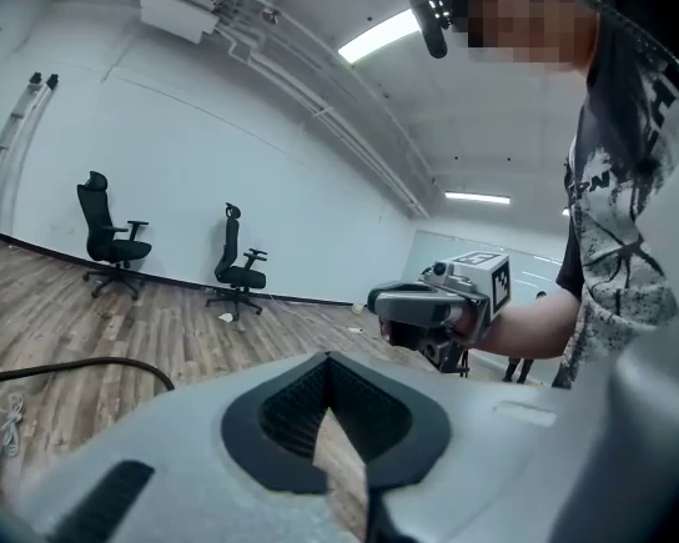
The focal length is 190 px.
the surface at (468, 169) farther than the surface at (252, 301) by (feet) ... 2.4
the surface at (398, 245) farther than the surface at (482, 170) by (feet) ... 6.3
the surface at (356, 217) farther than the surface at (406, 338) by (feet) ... 11.0
